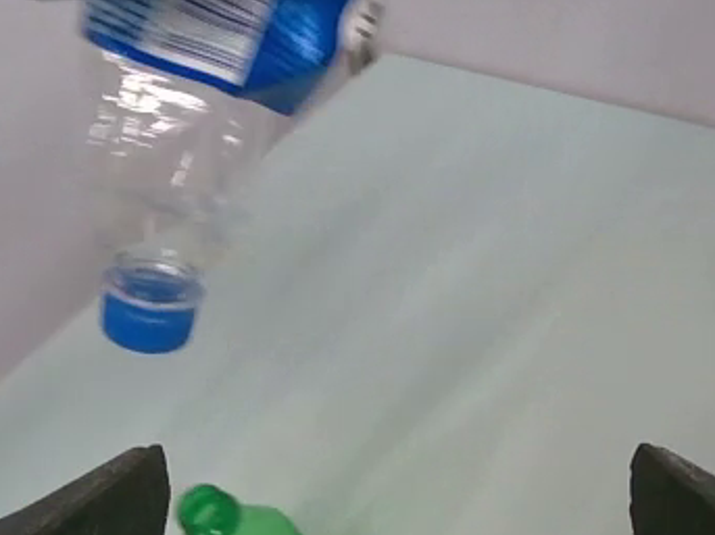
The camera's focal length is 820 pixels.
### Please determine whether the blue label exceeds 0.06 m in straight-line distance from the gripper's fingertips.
Yes.

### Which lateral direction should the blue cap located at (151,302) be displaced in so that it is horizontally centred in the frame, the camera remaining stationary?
Right.

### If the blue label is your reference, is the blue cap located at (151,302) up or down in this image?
Down.

